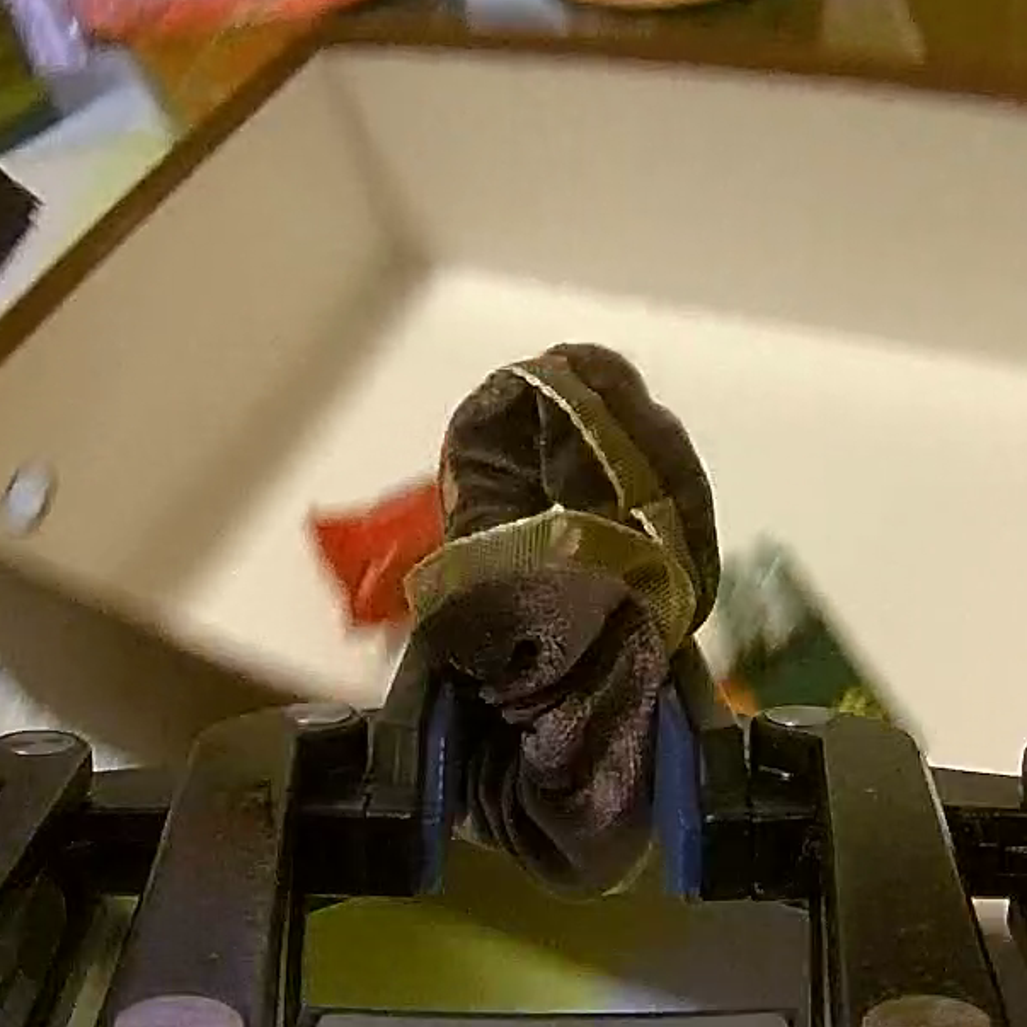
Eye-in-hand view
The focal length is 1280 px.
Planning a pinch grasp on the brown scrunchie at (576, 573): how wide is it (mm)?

25 mm

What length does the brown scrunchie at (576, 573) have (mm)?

52 mm

